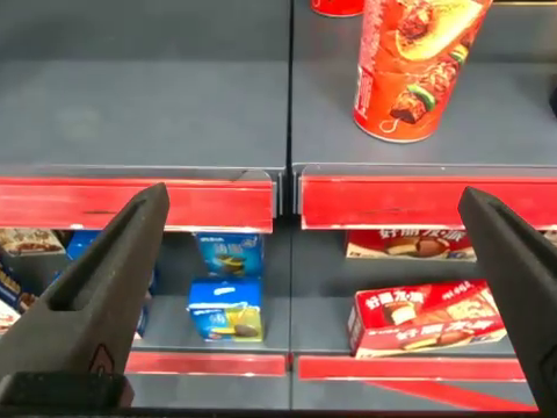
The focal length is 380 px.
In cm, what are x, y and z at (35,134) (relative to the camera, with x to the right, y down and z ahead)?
(-17.2, -5.3, 27.7)

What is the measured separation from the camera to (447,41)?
208 mm

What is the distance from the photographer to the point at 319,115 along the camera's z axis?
0.284 m

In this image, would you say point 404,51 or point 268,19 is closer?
point 404,51

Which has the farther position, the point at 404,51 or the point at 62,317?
the point at 404,51

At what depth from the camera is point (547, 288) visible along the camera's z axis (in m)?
0.081

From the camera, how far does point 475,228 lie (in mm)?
114

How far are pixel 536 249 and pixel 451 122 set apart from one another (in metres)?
0.206

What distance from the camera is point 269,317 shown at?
575mm

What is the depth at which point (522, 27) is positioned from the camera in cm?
35.3

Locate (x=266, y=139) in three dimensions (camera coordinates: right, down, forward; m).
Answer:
(-0.008, -0.048, 0.271)

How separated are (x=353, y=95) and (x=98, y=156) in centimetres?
19.1

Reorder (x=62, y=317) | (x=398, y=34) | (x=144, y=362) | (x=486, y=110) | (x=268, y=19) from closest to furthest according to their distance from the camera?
(x=62, y=317)
(x=398, y=34)
(x=486, y=110)
(x=268, y=19)
(x=144, y=362)

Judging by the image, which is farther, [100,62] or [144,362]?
[144,362]

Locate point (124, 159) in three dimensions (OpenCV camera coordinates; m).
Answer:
(-0.102, -0.033, 0.261)

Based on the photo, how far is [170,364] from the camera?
55.1cm

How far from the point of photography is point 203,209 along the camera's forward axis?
0.259 meters

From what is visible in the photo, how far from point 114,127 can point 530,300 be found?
0.275 m

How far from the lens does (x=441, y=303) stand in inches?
18.92

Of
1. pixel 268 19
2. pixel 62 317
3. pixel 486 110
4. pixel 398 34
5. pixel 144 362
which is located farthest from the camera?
pixel 144 362

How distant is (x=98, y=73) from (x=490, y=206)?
31.8 cm

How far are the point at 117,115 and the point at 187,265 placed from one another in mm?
368

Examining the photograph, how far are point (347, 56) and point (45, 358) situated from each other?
0.324 meters
